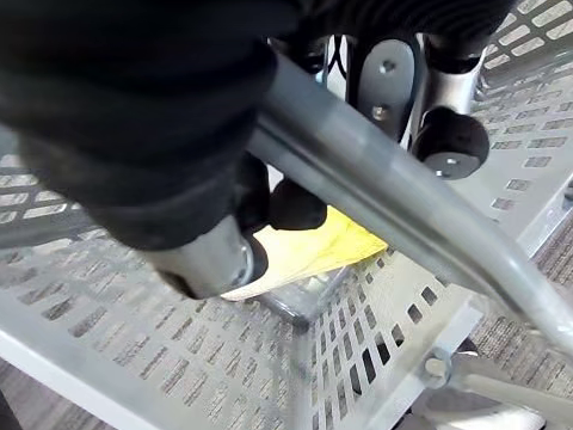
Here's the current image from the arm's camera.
Measured from the camera, the surface at (99, 155) is 6cm away.
The surface at (398, 179) has a depth from the camera of 8cm.
In camera coordinates, the surface at (435, 90) has a depth of 10cm.
